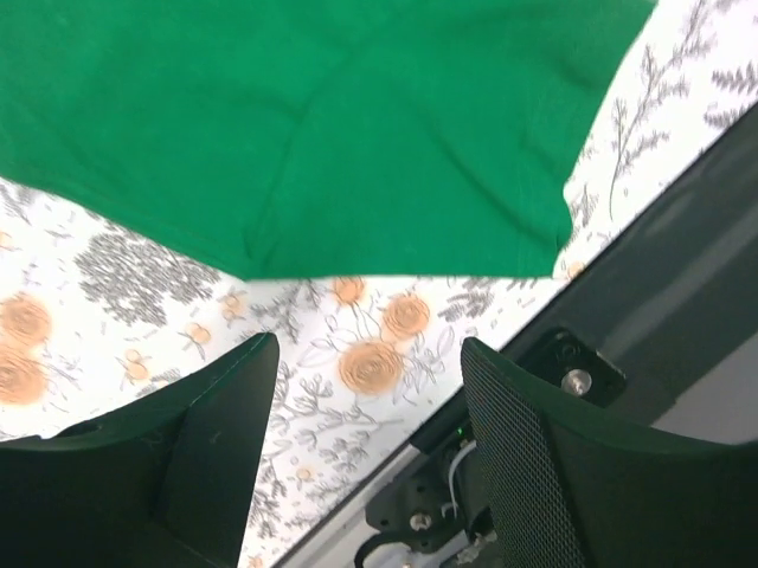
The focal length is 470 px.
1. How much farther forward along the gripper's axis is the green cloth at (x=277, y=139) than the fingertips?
About 122 millimetres.
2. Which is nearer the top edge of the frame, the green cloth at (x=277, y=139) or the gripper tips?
The green cloth at (x=277, y=139).
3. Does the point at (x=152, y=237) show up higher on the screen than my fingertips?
Yes.
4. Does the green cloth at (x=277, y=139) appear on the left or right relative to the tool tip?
Left.
